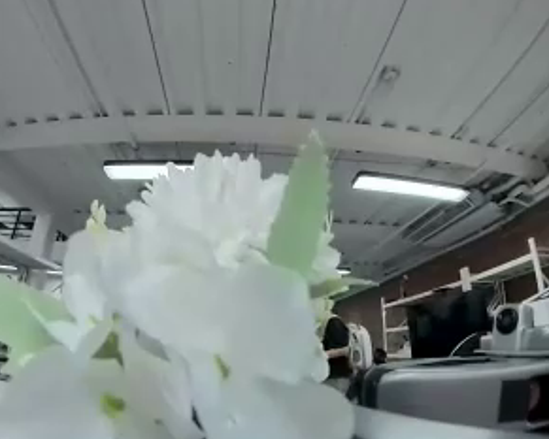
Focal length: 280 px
Seen from the camera, the spot at pixel column 389, row 276 lies at a depth of 540 centimetres.
From the viewpoint of this photo, the spot at pixel column 402, row 157 is 286 centimetres away.
When the spot at pixel column 423, row 95 and the spot at pixel column 395, row 319 are compared by camera distance, the farther is the spot at pixel column 395, row 319.
The spot at pixel column 446, row 65 lies at a distance from the spot at pixel column 78, row 14 of about 244 centimetres.
The estimated distance from the spot at pixel column 402, row 157 to the spot at pixel column 395, row 319 is 323 centimetres.
As for the spot at pixel column 446, row 65 and the spot at pixel column 78, row 14, the farther away is the spot at pixel column 446, row 65.
